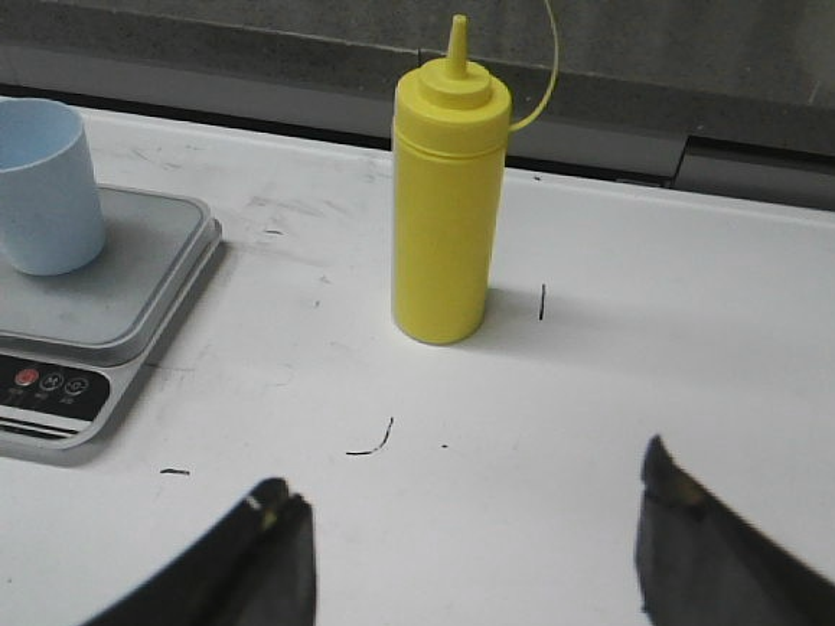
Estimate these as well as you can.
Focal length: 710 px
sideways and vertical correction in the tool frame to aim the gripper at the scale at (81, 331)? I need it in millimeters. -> Move the gripper 220 mm to the left and 74 mm down.
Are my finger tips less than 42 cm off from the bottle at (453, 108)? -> yes
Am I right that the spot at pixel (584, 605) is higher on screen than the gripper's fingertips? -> No.
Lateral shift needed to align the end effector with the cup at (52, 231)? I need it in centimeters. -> I'd say 23.7 cm to the left.
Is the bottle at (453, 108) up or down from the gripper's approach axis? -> You'd move up.
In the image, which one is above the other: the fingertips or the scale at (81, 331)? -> The scale at (81, 331) appears above the fingertips in the image.
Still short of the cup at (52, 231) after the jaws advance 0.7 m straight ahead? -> no
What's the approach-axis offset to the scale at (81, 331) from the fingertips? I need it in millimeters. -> Roughly 283 mm.
